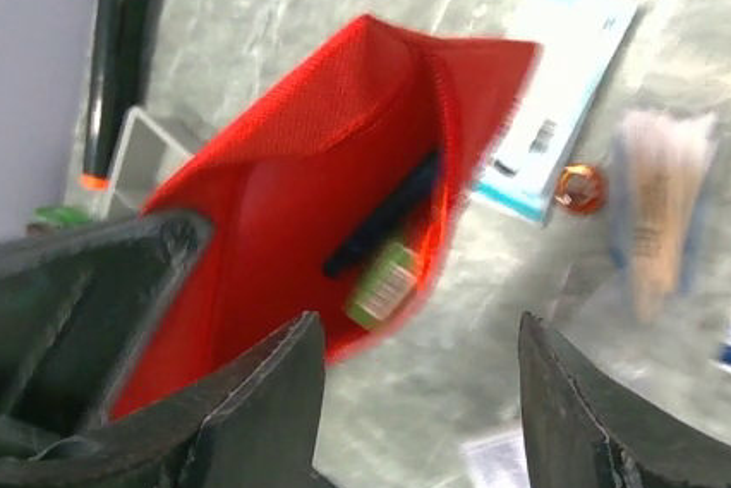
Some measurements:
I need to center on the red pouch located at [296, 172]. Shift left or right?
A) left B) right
A
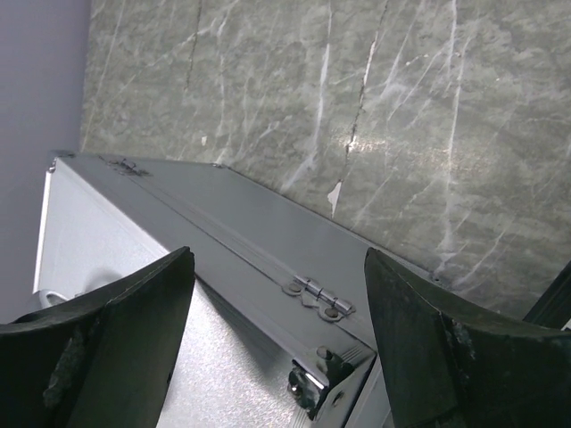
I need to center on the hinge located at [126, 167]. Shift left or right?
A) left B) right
A
